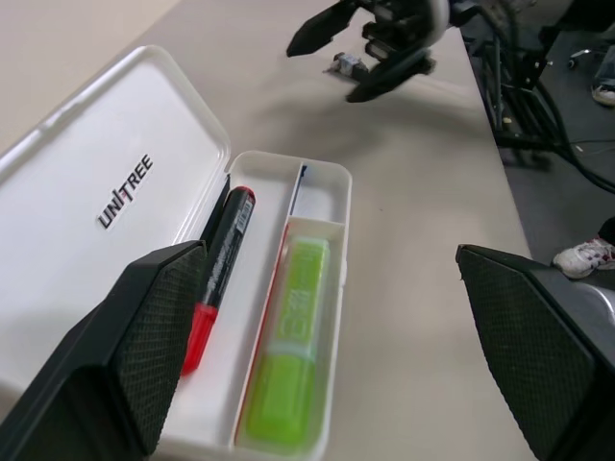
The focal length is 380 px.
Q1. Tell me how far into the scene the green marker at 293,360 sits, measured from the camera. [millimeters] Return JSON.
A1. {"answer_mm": 167}

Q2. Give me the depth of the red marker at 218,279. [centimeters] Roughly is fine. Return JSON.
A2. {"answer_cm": 20}

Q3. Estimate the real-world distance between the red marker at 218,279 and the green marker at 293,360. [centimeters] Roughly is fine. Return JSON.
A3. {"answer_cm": 6}

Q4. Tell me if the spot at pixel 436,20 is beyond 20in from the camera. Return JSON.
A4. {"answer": false}

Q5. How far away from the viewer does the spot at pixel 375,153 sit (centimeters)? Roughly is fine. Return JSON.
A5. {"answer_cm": 31}

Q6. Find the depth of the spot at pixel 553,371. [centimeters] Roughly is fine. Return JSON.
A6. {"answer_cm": 6}

